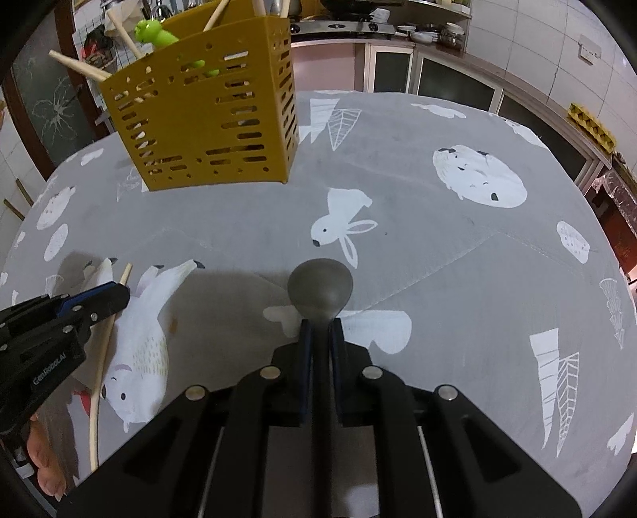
Question: What distance separates the point at column 380, row 124 from the camera in centimetres? Digits only.
Answer: 22.8

Question: What distance separates the point at column 451, row 244 from the camera in centimetres? Digits only.
Answer: 14.9

Question: Of the point at column 481, row 103 and the point at column 277, row 368, is the latter farther from the camera?
Answer: no

Question: Need depth of the point at column 161, row 360 from the camera. Give it in centimetres. Digits only.
Answer: 11.4

Question: Depth estimate for the point at column 523, row 237, please. Give it in centimetres. Digits only.
Answer: 15.0

